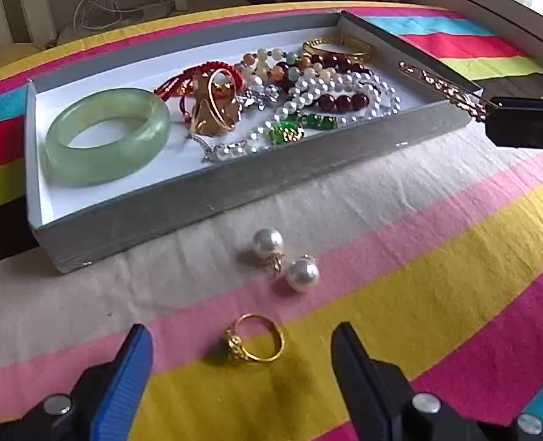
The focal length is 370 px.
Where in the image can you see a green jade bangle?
(107,137)

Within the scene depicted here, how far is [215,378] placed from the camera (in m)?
0.128

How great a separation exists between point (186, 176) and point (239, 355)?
74 millimetres

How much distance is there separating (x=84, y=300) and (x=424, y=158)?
0.206 metres

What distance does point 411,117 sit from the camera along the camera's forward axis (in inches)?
7.96

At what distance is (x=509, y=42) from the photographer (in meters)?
0.450

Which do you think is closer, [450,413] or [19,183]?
[450,413]

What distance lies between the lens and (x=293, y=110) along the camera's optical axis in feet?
0.737

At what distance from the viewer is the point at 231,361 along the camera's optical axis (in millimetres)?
133

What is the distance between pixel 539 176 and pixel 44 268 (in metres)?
0.318

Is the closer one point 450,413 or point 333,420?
point 450,413

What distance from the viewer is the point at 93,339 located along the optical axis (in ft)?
0.438

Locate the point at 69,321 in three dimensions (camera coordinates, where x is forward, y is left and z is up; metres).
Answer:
(0.138, 0.085, -0.042)

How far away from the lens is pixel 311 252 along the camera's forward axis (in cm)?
16.9

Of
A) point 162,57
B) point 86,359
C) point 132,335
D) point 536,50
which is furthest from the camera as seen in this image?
point 536,50

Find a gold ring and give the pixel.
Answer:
(252, 339)

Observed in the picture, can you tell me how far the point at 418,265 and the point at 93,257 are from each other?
0.150m

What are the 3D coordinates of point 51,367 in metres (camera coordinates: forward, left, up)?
(0.123, 0.088, -0.058)

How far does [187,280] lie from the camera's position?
156 mm
